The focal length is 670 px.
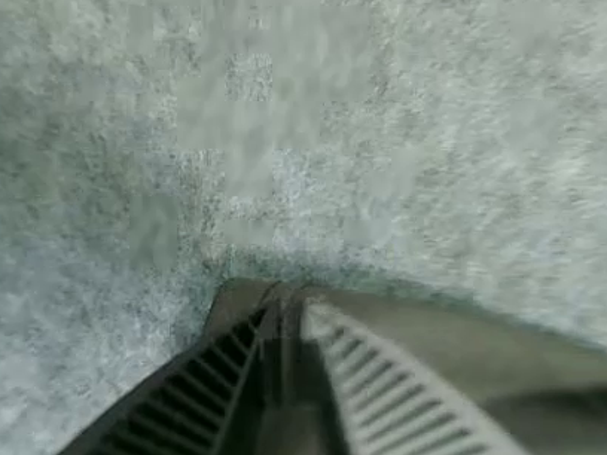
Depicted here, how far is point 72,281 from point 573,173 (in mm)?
112

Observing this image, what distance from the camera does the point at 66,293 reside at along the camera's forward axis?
14.5 cm

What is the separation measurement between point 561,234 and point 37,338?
4.55 inches

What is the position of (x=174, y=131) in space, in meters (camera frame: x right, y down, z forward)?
(-0.027, -0.020, 0.141)

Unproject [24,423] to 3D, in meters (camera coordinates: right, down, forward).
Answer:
(-0.058, 0.041, 0.143)

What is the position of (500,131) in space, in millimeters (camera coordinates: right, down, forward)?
(44, -21, 149)

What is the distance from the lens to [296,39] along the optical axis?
0.144 meters

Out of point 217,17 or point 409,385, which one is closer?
point 409,385

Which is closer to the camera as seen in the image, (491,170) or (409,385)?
(409,385)

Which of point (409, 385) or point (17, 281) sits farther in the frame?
point (17, 281)

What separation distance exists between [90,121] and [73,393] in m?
0.057

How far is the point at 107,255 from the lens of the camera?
5.75 inches

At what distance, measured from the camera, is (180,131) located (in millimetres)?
142

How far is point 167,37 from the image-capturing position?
5.55 inches

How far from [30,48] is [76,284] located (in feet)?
0.163

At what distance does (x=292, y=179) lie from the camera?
0.471 ft

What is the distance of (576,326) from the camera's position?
15.0cm

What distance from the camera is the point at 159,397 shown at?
99 millimetres

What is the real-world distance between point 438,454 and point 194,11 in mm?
100

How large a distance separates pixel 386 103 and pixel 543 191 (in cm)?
4.0

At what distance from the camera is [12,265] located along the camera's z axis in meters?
0.144
